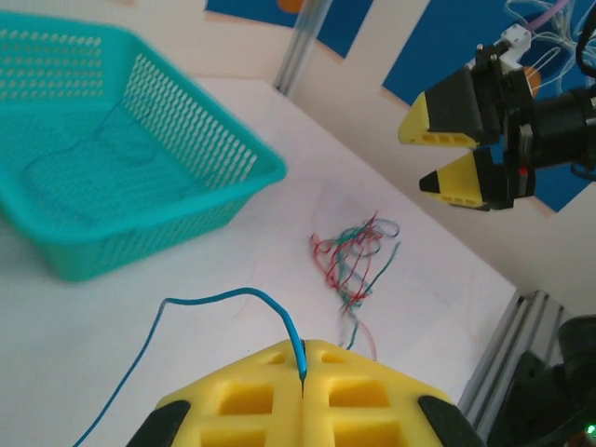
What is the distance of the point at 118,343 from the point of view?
302mm

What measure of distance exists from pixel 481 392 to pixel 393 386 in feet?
1.461

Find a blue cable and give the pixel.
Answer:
(223,297)

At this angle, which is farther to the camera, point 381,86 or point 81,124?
point 381,86

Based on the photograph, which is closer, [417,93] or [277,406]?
[277,406]

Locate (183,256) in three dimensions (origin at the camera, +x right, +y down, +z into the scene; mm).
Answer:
(-124, 36, 395)

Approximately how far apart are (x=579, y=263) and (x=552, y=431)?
0.360 meters

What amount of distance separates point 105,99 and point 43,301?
0.338m

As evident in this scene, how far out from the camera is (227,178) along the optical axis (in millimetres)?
452

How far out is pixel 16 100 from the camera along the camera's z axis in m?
0.447

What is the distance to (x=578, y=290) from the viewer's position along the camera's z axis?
63.8 centimetres

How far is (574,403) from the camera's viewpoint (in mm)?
363

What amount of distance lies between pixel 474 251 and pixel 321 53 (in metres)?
0.556

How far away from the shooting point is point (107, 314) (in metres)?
0.316

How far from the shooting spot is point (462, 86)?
10.47 inches

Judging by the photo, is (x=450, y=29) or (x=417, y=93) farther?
(x=417, y=93)

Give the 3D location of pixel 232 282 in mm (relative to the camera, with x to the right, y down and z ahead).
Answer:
(-72, 65, 397)

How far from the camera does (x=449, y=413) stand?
0.193 feet
